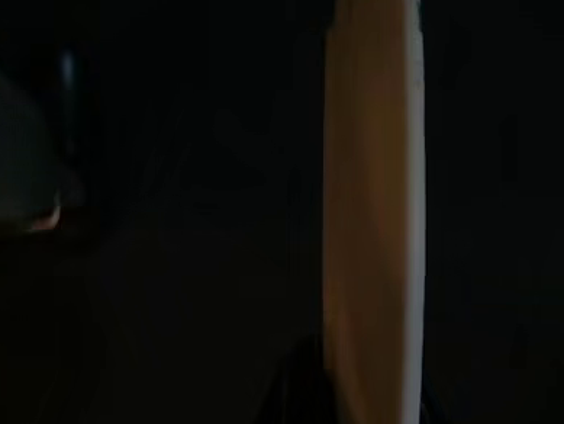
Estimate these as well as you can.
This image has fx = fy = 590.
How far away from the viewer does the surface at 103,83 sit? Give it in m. approx. 0.642 m
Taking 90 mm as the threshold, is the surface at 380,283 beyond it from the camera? no
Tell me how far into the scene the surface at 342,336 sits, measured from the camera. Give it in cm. approx. 8.5 cm
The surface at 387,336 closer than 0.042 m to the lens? no
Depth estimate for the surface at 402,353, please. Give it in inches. approx. 2.5 in
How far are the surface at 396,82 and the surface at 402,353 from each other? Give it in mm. approx. 30 mm
